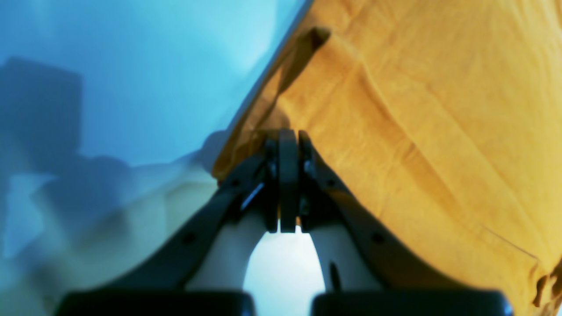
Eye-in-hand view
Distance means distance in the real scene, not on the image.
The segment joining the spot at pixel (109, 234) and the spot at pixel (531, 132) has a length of 31 cm.
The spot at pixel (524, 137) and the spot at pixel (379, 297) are 25 cm apart.
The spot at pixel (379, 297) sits 4 cm from the camera.
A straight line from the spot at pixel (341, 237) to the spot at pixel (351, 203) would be 1 cm long.
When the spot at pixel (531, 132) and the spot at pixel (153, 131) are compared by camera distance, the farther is the spot at pixel (531, 132).
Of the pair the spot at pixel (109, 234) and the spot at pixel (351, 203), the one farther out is the spot at pixel (109, 234).
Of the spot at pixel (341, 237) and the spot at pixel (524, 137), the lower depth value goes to the spot at pixel (341, 237).
